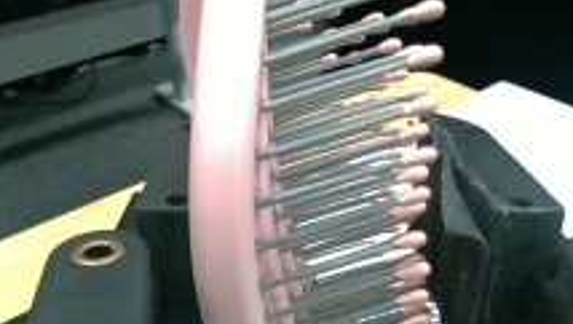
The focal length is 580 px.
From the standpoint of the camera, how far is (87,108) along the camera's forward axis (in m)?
1.855

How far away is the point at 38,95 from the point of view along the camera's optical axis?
1941 mm

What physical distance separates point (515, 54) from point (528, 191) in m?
1.184

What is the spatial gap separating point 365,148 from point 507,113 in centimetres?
44.3

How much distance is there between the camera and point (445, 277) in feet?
0.290

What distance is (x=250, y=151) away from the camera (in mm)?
77

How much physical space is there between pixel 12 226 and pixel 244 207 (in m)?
1.454

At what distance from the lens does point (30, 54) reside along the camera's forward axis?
152.4 centimetres

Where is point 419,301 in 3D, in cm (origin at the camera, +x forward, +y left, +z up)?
(8.8, -2.0, -2.1)

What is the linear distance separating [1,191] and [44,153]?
0.183 meters

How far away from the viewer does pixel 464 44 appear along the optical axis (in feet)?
4.223

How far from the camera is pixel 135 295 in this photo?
0.068 meters

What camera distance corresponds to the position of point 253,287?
0.077 m

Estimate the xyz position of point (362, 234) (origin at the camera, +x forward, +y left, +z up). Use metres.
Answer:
(0.088, -0.012, -0.011)

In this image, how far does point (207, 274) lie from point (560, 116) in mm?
479

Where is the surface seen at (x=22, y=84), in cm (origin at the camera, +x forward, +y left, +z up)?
(187.4, 85.1, 25.0)

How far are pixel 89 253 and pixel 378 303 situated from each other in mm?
43

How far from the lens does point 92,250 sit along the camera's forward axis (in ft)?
0.253
